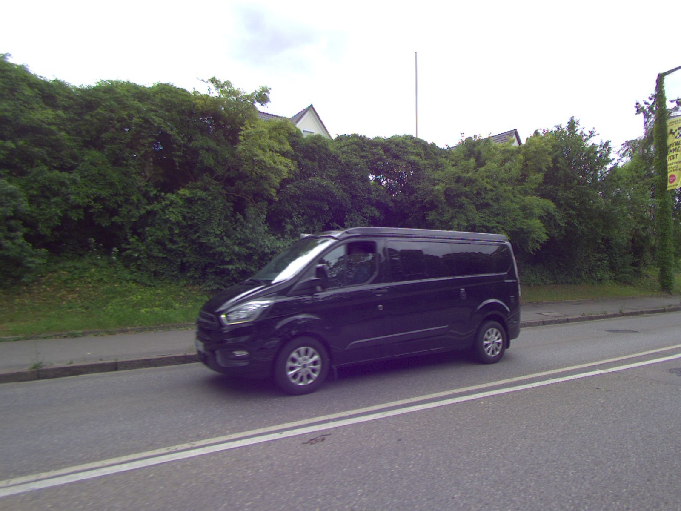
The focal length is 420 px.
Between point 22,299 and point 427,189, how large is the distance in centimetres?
1124

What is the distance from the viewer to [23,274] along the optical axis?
9388 millimetres

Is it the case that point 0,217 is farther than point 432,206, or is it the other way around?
point 432,206

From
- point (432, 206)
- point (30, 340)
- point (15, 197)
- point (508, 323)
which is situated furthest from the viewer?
point (432, 206)

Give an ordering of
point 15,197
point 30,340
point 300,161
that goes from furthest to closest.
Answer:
1. point 300,161
2. point 15,197
3. point 30,340

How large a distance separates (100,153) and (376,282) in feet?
27.9

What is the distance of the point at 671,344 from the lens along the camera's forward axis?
7.51 m

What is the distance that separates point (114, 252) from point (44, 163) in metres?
2.62

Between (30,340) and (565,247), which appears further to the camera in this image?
(565,247)

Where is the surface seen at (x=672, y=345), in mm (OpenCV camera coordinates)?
(6138, 1603, 7431)

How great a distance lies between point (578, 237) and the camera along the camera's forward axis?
19.8m

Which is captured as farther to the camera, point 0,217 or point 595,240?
point 595,240

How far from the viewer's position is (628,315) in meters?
12.4

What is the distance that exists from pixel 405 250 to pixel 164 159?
9011 mm

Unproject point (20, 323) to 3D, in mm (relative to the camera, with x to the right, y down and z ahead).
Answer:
(-5988, 1233, 8189)

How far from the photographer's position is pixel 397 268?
6.50 meters

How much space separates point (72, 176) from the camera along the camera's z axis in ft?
32.9

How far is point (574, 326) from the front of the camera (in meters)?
10.3

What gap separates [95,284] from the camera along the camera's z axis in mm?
10332

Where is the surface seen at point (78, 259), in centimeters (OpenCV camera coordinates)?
(-628, 10, 1043)

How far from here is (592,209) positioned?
17.6m

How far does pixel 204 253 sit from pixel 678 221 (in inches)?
1084

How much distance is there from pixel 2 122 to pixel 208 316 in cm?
616
